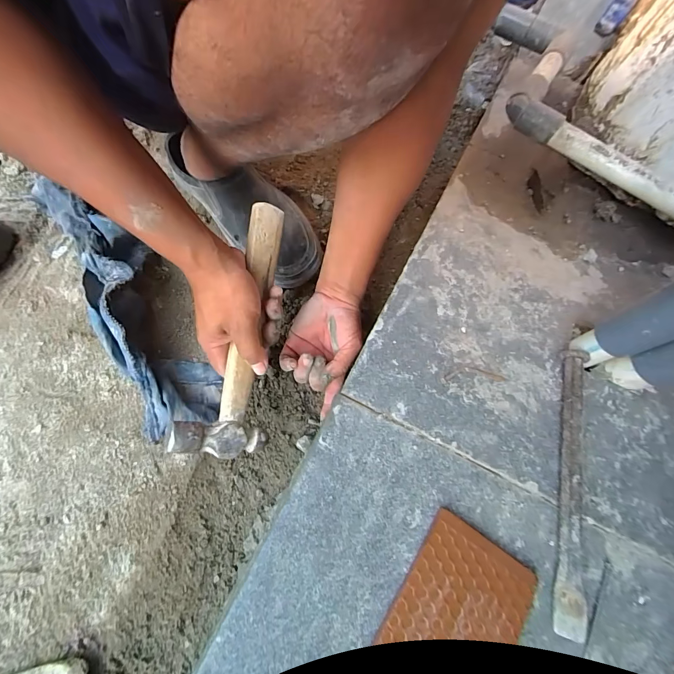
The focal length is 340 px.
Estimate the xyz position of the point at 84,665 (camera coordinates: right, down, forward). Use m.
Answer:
(-0.221, 0.288, 0.300)

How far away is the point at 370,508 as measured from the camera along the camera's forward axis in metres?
0.29

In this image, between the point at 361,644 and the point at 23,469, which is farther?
the point at 23,469

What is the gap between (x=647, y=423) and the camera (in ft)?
1.11

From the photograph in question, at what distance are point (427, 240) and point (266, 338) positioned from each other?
22.1 cm

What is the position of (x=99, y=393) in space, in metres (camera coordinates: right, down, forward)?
(-0.267, 0.063, 0.384)

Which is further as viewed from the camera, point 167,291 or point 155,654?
point 167,291

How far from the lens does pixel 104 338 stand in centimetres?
37.7

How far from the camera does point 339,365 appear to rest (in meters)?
0.38

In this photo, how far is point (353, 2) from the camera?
12.4 centimetres

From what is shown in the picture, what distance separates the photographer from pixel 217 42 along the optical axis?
159 millimetres

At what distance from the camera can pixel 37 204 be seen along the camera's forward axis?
0.47 metres

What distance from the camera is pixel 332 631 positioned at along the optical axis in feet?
0.84

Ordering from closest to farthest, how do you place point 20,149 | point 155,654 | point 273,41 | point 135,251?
point 273,41
point 20,149
point 155,654
point 135,251

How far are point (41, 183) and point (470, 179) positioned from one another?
1.853 ft

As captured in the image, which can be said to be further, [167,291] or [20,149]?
[167,291]

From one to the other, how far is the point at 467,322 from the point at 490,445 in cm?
12.5

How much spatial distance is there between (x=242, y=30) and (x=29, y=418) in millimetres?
423

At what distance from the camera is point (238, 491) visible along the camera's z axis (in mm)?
382

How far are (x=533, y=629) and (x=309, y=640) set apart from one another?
0.570 feet

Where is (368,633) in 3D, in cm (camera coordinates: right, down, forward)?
(2.4, 22.2, 25.6)

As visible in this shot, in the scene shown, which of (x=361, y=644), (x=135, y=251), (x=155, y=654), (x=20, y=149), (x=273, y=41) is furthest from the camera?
(x=135, y=251)

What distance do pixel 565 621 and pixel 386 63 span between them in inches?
15.26
